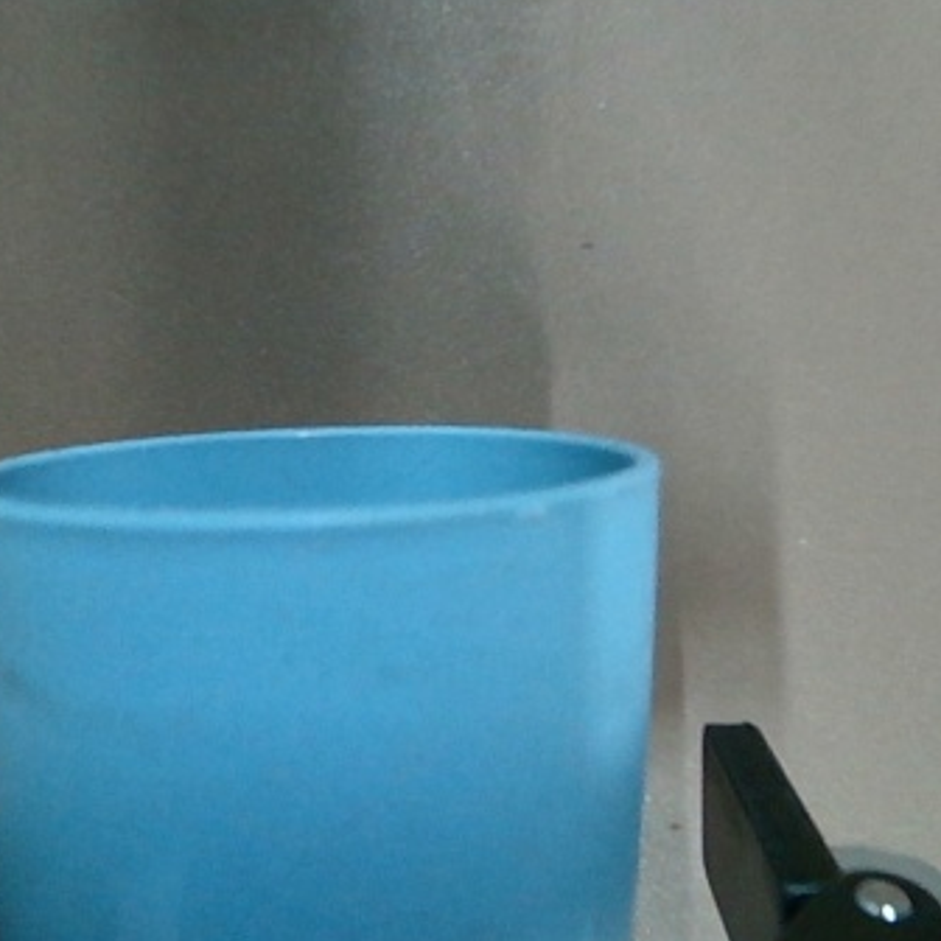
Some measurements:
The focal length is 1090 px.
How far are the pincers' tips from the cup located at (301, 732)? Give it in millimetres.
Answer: 75 mm
